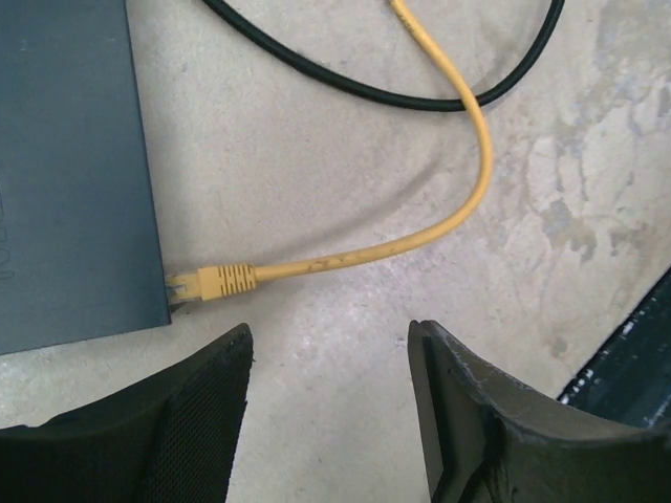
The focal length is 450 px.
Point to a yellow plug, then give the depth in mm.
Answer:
(215, 281), 178 mm

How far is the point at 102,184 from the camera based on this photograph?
0.518 feet

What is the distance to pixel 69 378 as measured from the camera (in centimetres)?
17.8

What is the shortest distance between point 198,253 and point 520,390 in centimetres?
14.4

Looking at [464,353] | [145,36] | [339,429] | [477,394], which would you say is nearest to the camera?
[477,394]

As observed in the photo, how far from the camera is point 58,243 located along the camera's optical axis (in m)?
0.154

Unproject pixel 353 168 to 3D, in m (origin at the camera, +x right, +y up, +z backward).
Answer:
(0.009, 0.040, -0.216)

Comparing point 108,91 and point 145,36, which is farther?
point 145,36

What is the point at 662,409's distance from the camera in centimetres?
28.7

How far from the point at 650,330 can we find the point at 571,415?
27.5cm

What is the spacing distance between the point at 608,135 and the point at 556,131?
0.147 feet

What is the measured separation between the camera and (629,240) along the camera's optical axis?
0.282 m

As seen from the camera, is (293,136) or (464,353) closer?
(464,353)

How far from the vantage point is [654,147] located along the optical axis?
0.289m

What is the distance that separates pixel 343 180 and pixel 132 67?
97mm

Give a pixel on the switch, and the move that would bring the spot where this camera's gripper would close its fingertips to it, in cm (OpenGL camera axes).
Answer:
(26,178), offset (-10.1, 4.9, -0.3)

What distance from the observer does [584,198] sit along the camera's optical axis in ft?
0.879

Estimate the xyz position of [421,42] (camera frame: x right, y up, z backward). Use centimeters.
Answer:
(4.4, 10.5, -22.4)

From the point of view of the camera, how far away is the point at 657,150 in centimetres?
29.0
